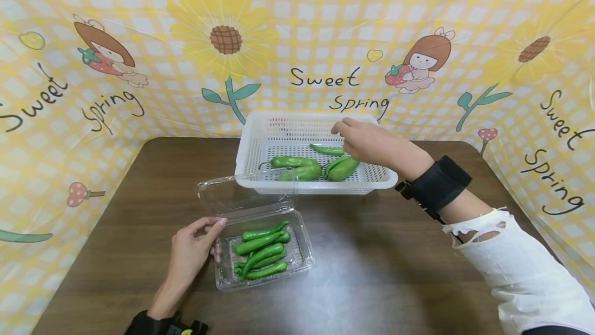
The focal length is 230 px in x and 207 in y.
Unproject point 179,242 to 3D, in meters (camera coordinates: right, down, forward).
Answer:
(-0.213, 0.138, 0.378)

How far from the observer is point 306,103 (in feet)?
1.930

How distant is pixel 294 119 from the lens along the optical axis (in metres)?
0.632

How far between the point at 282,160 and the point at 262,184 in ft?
0.458

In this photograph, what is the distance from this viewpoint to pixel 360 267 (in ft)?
1.520

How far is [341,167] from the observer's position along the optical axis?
0.589m

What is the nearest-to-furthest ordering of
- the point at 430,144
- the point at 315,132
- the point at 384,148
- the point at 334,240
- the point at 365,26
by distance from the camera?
the point at 384,148 < the point at 365,26 < the point at 334,240 < the point at 315,132 < the point at 430,144

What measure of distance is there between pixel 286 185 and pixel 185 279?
0.796 ft

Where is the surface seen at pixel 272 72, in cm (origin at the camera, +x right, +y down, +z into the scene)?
(-7.5, -23.0, 49.5)

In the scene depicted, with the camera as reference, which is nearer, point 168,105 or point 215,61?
point 215,61

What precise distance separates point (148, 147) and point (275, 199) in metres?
0.496

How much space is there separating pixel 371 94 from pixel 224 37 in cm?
36.0

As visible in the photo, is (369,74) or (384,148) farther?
(369,74)

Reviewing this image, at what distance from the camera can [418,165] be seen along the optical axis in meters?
0.312

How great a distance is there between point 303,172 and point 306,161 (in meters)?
0.048

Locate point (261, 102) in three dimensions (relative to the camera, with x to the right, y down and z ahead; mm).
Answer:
(-117, -184, 581)

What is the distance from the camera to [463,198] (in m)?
0.300

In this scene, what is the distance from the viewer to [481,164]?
675mm

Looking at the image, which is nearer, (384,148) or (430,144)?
(384,148)

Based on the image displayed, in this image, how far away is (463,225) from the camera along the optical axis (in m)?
0.292

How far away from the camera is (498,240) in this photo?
10.84 inches

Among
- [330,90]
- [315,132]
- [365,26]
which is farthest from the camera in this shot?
[315,132]

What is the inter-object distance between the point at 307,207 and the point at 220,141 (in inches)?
14.31
